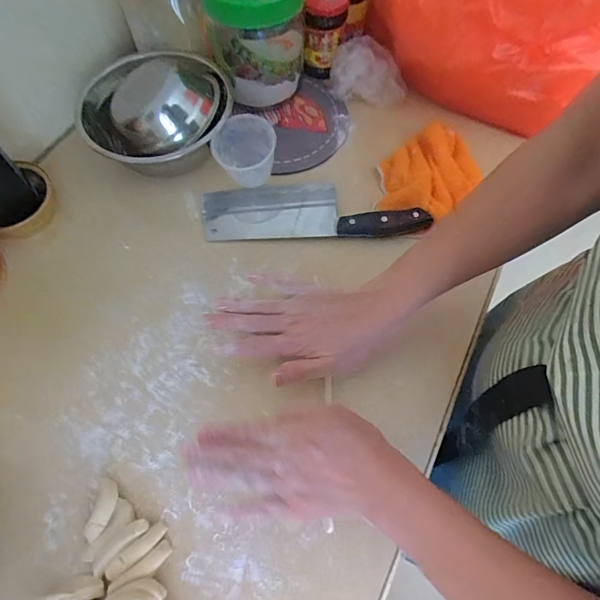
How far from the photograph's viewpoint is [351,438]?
32.3 centimetres

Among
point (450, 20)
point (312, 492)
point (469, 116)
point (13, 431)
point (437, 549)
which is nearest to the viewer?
point (437, 549)

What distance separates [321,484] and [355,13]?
0.620 meters

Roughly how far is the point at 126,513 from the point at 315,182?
411 mm

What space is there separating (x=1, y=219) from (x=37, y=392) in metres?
0.217

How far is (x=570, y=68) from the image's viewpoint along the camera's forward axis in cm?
46.8

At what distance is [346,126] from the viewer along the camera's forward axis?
0.566 m

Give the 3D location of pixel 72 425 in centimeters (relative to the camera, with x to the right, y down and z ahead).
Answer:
(-22.2, 12.2, 39.7)

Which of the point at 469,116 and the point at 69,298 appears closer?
the point at 69,298

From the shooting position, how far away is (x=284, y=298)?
414 millimetres

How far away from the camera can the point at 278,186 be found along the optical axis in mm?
520

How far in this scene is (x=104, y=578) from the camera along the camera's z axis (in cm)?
34.0

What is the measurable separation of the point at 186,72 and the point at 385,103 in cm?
27.4

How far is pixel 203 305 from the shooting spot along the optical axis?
0.454 metres

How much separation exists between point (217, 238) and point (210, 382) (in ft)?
0.573

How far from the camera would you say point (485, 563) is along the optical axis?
263 millimetres

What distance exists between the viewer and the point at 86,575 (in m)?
0.338

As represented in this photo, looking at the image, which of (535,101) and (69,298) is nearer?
(69,298)

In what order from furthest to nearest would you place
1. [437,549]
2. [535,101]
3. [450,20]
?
[535,101] → [450,20] → [437,549]

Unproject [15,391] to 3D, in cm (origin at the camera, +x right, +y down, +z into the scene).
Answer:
(-28.1, 9.1, 40.3)

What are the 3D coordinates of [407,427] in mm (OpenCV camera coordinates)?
(103, 123, 393)

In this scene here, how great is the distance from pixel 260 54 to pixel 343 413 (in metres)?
0.436

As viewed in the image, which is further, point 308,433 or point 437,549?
point 308,433
